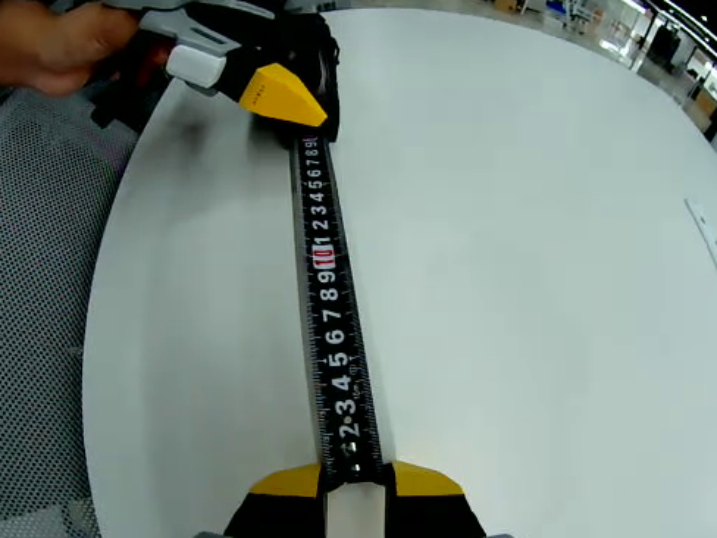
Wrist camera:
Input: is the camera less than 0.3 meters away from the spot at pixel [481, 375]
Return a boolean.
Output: True
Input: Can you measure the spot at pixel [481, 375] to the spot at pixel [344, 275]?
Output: 0.078 meters
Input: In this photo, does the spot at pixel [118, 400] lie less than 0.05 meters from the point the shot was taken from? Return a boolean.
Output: False
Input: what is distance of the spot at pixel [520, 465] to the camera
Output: 0.109 meters
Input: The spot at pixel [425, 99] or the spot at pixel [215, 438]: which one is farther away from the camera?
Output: The spot at pixel [425, 99]
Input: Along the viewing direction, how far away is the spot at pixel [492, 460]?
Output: 0.112 meters
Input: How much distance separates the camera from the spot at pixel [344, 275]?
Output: 0.135 meters
